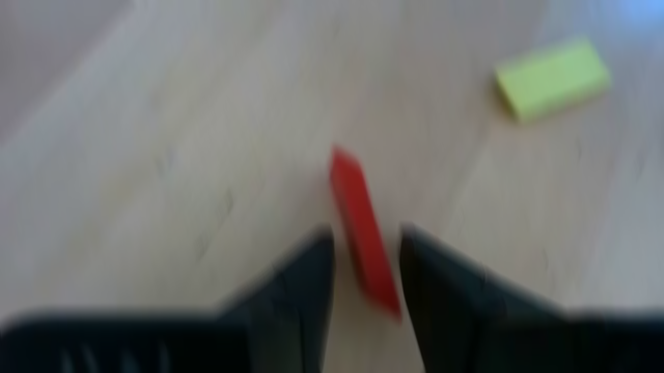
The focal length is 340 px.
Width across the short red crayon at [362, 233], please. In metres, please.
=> Something like 0.011 m.
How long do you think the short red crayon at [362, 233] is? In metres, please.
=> Maybe 0.052 m.
